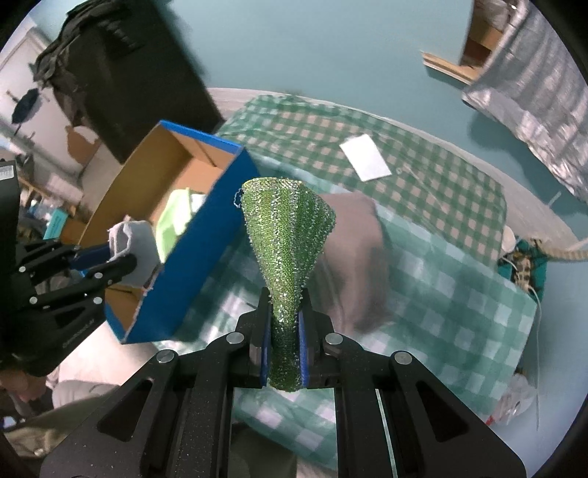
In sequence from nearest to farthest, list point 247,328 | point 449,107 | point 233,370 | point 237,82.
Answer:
point 233,370
point 247,328
point 449,107
point 237,82

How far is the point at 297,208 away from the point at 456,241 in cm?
70.5

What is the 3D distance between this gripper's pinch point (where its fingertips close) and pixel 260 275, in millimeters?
194

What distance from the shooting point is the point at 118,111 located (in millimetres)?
629

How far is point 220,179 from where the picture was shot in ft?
0.823

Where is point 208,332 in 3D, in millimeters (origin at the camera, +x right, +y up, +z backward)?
(-113, -142, -304)

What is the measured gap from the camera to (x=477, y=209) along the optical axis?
1.863 feet

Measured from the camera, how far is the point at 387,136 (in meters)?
0.685

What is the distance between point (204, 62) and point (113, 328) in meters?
1.104

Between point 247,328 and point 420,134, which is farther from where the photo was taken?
point 420,134

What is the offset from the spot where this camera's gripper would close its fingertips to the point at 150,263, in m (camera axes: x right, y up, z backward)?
(-0.129, 0.012, -0.059)

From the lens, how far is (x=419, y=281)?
0.272 m

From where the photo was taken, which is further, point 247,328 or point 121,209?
point 121,209

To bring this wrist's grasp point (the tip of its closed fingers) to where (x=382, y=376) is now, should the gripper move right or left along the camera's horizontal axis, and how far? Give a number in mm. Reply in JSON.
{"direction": "right", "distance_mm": 31}

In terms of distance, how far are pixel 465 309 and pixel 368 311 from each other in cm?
17.7

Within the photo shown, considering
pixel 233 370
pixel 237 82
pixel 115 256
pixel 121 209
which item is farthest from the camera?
pixel 237 82

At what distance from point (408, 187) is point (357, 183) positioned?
180 millimetres

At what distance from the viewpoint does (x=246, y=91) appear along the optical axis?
2.953 feet

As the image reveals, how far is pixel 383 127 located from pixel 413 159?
15.9 cm

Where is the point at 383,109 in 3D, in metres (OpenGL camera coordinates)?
(0.354, 0.459, -0.660)

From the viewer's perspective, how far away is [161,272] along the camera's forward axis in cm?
22.9

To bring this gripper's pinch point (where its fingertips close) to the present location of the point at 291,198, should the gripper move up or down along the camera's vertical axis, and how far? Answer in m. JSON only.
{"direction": "up", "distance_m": 0.056}

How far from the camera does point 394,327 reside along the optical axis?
0.261m

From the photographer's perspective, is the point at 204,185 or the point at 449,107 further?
the point at 449,107

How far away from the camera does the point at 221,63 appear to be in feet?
2.490

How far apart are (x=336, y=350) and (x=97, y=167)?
2.728 meters

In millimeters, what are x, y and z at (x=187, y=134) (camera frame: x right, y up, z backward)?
(-158, 168, -316)
